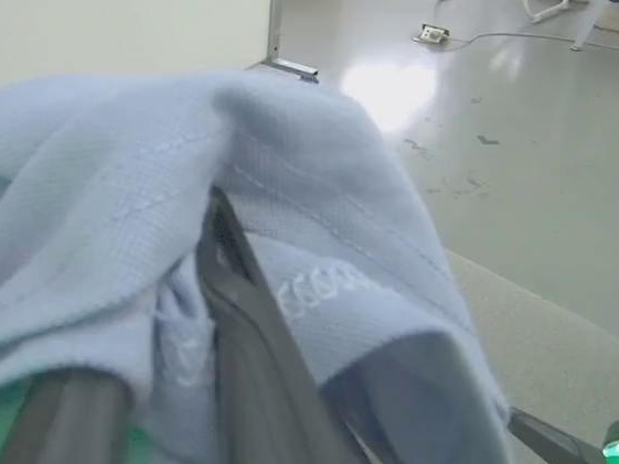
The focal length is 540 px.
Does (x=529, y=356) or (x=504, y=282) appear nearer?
(x=529, y=356)

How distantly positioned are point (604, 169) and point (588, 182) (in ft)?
0.313

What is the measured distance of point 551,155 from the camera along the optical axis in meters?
1.773

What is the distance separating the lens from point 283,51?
2.145 metres

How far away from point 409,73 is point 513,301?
1549 millimetres

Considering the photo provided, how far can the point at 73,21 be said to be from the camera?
104.4cm

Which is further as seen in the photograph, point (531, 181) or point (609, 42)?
point (609, 42)

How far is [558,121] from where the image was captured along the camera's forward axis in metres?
1.920

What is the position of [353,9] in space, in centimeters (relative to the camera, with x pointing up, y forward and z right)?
(103.8, 255.4, 21.0)

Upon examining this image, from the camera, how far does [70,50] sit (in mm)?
1073

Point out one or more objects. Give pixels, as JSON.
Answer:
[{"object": "garment", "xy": [65, 228]}]

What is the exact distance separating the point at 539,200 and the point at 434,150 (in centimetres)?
29.6

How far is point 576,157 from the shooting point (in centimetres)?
178.7

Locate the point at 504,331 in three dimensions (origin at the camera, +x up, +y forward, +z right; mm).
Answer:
(-101, 659, 197)

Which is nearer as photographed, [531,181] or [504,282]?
[504,282]

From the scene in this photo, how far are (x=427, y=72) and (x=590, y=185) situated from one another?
693mm

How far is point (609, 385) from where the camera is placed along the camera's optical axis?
635 mm

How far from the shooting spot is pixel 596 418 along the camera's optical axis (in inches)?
23.55
